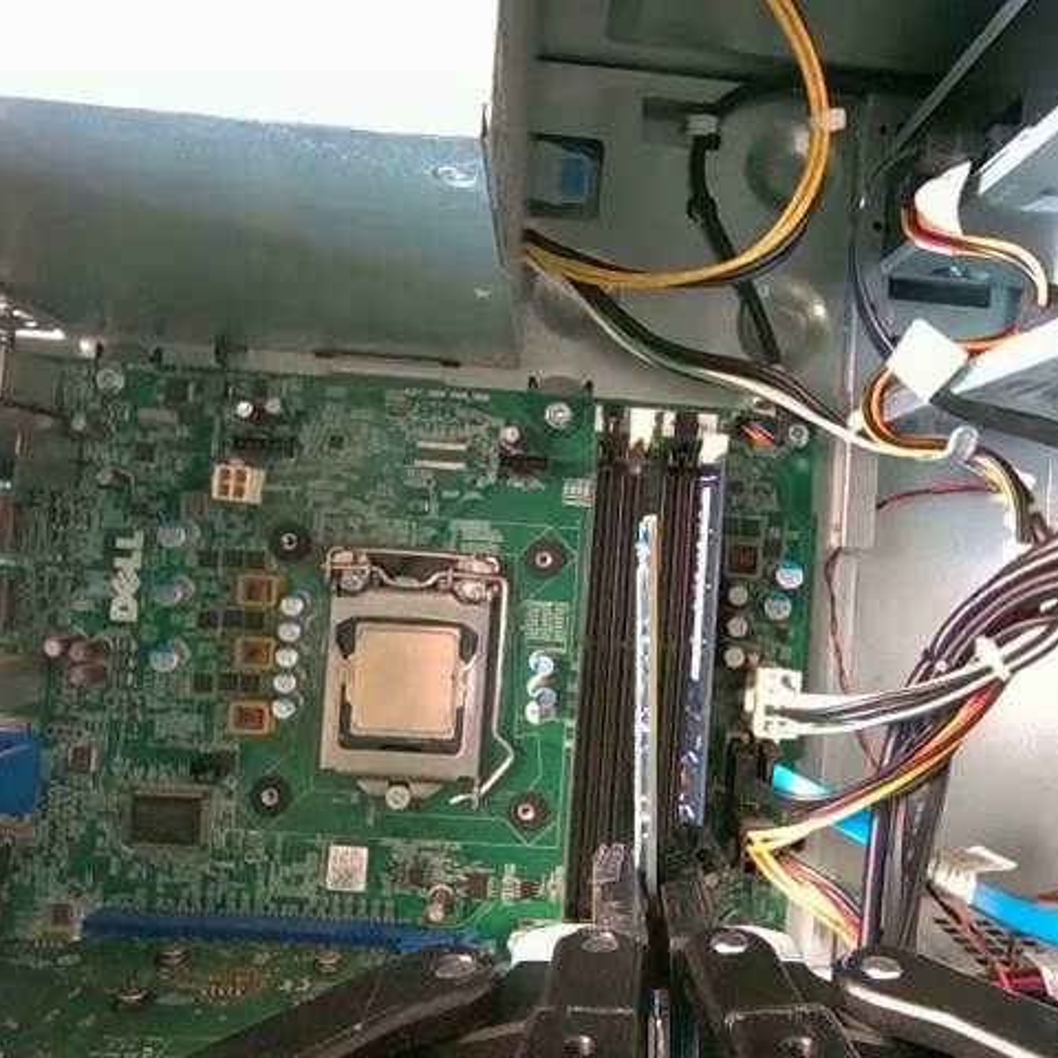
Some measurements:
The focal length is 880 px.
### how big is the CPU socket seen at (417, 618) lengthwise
Approx. 7.2 centimetres.

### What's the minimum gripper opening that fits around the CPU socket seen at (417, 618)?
Approx. 5.0 centimetres.

